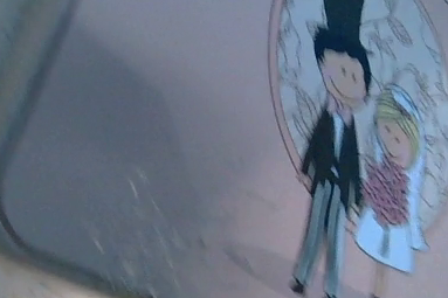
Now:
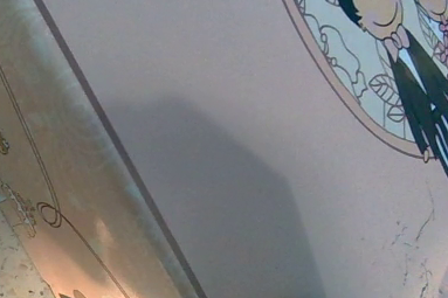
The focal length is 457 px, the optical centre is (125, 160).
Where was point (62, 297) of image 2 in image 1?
hidden
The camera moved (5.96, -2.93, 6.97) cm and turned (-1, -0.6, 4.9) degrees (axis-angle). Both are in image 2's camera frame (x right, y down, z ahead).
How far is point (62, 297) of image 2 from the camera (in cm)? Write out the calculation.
In image 1: hidden, so can't triangulate
Estimated depth ≈ 14.4 cm
